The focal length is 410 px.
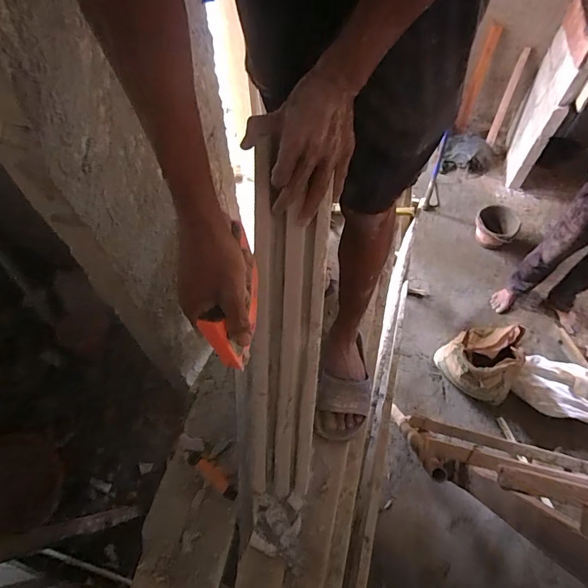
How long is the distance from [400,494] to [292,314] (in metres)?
1.658

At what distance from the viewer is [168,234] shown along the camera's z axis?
115.2 cm

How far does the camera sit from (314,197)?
49.5cm

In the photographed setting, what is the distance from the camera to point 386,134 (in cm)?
50.3

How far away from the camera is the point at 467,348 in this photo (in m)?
1.755

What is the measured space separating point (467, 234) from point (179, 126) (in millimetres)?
2637

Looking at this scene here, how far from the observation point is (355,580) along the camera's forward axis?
82.2cm

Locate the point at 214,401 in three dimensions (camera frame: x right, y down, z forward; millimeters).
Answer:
(-180, 243, 920)

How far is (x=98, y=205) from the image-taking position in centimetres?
82.4

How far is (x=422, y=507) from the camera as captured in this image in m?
1.868

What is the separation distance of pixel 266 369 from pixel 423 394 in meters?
1.714

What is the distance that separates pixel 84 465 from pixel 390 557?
5.029ft

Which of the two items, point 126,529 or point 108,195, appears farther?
point 126,529

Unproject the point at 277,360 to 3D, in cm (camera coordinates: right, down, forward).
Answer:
(-2.5, 10.0, 61.0)

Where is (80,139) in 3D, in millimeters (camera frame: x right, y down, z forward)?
(-386, -280, 733)

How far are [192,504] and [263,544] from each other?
162 millimetres

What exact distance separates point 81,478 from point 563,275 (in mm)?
2794

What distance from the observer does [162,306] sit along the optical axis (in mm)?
1221

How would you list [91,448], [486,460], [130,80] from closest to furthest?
[130,80] → [486,460] → [91,448]

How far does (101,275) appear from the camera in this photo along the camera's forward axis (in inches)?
38.44

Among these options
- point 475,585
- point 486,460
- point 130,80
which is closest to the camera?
point 130,80

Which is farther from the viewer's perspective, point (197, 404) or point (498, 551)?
point (498, 551)
